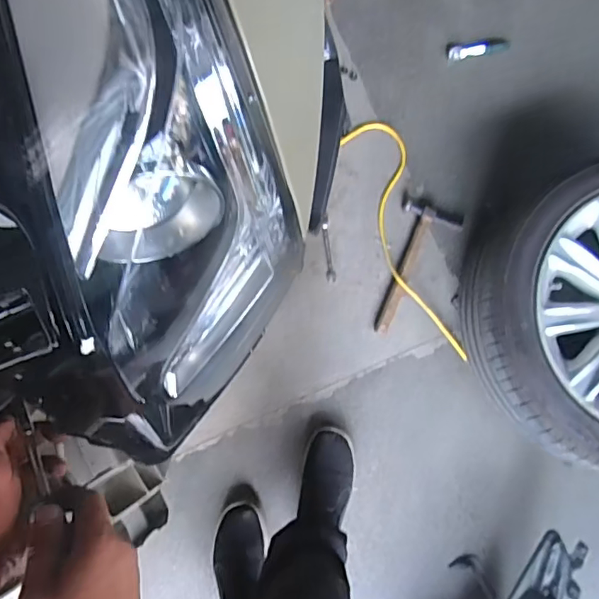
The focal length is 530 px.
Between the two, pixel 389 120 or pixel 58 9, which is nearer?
pixel 58 9

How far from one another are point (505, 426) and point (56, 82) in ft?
3.745

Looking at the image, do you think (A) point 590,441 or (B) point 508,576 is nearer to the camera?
(A) point 590,441

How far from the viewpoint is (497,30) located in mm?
1298

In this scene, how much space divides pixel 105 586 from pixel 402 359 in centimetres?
89.2

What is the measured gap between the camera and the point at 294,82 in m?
0.429

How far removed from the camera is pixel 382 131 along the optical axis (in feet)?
4.014

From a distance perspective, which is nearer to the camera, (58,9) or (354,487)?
(58,9)

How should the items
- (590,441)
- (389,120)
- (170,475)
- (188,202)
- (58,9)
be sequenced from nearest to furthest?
(58,9)
(188,202)
(590,441)
(170,475)
(389,120)

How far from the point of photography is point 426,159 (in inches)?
48.51

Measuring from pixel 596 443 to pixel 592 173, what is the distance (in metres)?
0.490

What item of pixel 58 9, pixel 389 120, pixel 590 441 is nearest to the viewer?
pixel 58 9

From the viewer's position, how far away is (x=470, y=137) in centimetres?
124.7

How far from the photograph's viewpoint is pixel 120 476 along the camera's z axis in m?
0.505

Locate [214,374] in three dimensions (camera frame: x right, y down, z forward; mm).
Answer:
(-69, 61, 432)

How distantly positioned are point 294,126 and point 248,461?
0.863 m

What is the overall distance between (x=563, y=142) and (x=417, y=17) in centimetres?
46.5

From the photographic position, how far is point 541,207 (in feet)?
3.169

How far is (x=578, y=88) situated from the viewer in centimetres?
126.9

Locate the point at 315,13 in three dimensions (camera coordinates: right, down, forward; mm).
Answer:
(13, -224, 415)

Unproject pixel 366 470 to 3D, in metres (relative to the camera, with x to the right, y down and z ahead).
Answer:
(0.145, 0.370, 1.143)

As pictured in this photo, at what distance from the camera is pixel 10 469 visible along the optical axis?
399 mm

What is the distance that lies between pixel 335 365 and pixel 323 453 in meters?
0.189
